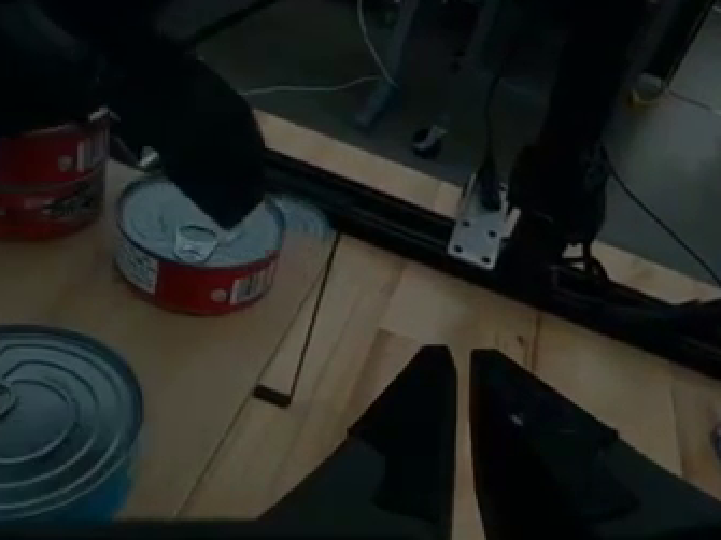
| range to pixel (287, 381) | 0.535 m. |
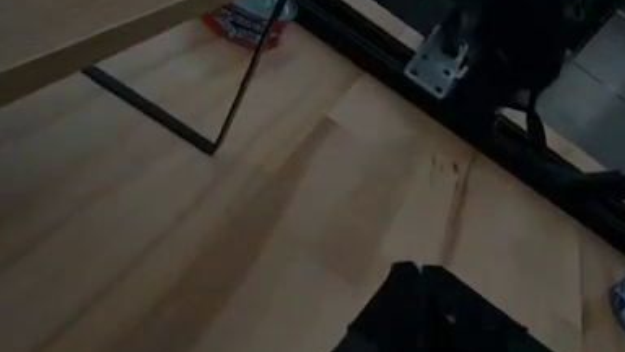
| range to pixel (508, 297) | 0.396 m. |
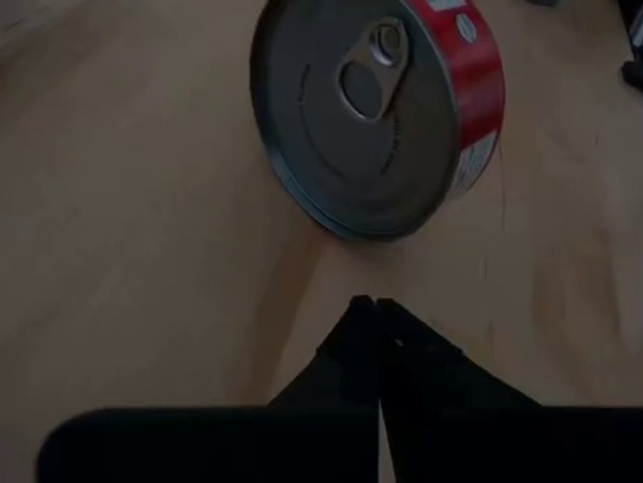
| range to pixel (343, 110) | 0.135 m. |
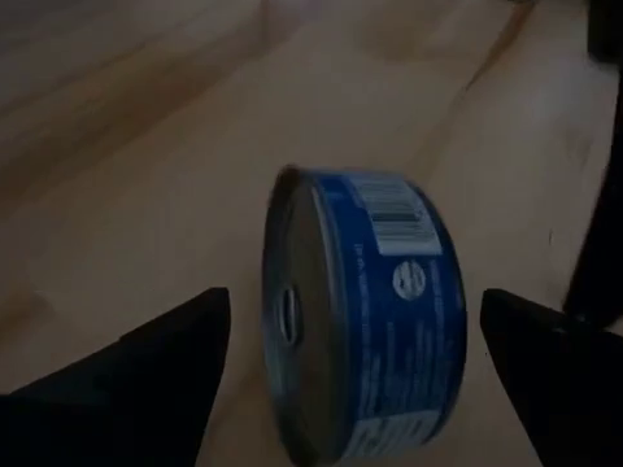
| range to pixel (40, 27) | 0.235 m. |
